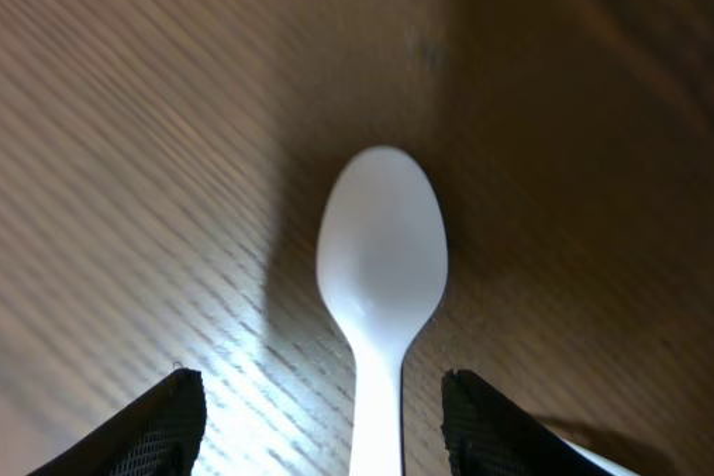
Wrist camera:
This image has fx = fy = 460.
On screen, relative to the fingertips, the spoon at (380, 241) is higher.
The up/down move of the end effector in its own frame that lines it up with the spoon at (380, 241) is 2.1 cm up.
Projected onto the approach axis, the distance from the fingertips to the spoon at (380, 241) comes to 3.0 cm.
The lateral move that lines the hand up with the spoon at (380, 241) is 1.7 cm to the right.
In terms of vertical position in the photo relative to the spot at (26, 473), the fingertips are further up.
